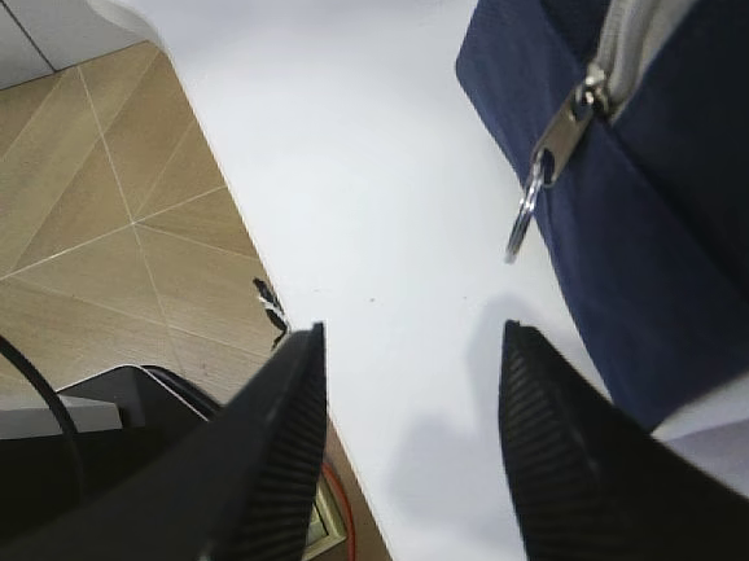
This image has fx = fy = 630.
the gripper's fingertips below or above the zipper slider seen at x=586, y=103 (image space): below
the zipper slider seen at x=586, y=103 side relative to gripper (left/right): right
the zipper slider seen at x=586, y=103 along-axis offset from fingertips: 1.9 centimetres
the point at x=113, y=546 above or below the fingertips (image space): below
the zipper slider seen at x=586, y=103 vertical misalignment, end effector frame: 4.6 centimetres up
